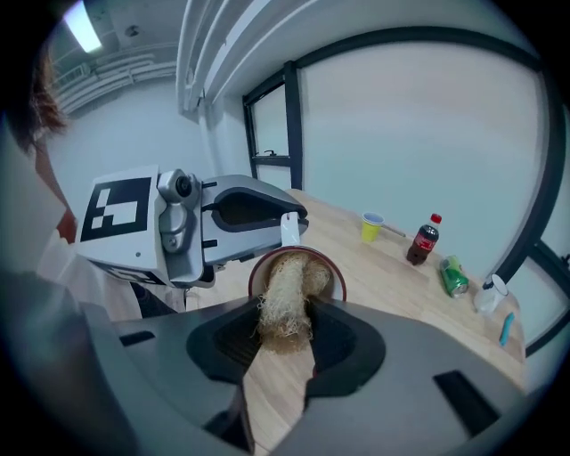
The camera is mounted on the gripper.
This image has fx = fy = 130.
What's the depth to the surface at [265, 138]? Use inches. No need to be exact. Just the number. 57
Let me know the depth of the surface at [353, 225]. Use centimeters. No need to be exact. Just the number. 51
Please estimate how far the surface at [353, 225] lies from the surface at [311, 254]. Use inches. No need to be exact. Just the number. 19
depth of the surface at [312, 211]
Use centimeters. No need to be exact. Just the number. 64
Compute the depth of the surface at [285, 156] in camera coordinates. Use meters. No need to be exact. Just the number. 1.30
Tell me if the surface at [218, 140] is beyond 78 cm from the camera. yep
